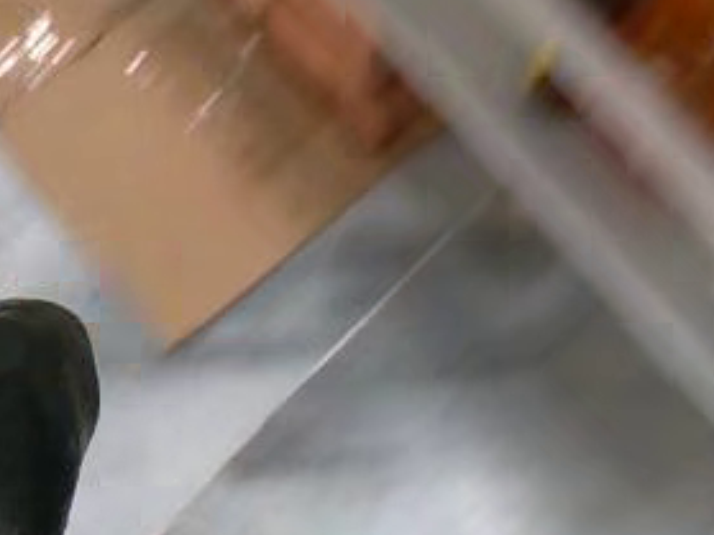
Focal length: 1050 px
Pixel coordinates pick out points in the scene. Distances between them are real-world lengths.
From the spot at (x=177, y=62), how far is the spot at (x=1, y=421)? 759 mm
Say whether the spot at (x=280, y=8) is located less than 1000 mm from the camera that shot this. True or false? true
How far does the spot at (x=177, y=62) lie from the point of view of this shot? 808 mm
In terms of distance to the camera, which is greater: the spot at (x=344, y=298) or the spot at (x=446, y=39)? the spot at (x=344, y=298)
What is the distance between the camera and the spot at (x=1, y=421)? 76 mm
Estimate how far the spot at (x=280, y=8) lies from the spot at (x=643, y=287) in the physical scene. 372 mm
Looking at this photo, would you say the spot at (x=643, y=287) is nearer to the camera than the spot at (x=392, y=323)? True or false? true
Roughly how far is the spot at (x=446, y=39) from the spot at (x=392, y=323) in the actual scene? 310 mm
